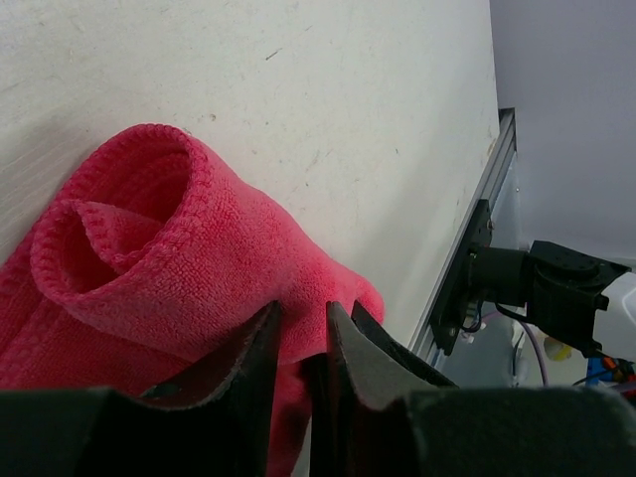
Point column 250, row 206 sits 12 cm from the camera.
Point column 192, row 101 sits 15 cm from the camera.
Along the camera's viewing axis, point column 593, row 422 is 3 cm out.
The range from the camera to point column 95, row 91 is 12 cm.
